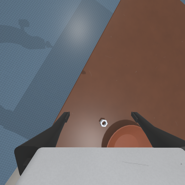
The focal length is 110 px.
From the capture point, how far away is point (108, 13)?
1066 millimetres

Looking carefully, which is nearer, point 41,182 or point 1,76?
point 41,182

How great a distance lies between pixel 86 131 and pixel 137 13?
1.408 feet

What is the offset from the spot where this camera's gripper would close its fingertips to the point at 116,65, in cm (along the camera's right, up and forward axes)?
(6.4, 11.6, 18.9)

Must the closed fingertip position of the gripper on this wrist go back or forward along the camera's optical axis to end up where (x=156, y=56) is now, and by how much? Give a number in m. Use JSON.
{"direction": "forward", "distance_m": 0.229}

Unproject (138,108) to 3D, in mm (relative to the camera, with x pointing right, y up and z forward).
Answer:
(153, -54, 356)

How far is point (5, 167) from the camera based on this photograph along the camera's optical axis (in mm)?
802

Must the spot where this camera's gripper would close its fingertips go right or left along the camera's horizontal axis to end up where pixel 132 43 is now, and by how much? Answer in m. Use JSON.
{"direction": "right", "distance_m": 0.126}

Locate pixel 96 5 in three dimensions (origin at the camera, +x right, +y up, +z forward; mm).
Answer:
(37, 845, 1038)

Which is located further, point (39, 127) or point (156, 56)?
point (39, 127)

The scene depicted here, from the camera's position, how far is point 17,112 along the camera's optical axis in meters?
0.84

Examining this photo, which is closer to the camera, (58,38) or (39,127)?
(39,127)

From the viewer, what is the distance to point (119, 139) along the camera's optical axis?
13.00 inches

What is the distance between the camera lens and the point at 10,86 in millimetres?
834

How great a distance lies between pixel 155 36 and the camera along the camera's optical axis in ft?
1.27

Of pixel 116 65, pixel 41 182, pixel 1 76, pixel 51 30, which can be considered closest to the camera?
pixel 41 182

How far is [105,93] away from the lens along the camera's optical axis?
13.00 inches

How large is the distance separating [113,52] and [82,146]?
0.993 ft

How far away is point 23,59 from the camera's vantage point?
865 mm

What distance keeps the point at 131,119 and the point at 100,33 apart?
0.95 meters

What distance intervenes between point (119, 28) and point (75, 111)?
300 millimetres

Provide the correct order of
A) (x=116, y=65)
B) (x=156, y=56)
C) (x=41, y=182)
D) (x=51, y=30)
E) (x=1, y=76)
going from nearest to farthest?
(x=41, y=182) → (x=116, y=65) → (x=156, y=56) → (x=1, y=76) → (x=51, y=30)

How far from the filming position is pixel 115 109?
1.100 feet

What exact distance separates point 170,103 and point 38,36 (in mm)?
1031

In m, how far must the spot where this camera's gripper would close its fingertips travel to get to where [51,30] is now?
1.03

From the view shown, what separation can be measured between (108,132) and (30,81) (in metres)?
0.80

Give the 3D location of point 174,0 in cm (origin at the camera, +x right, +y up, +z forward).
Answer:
(32.1, 35.7, 41.7)
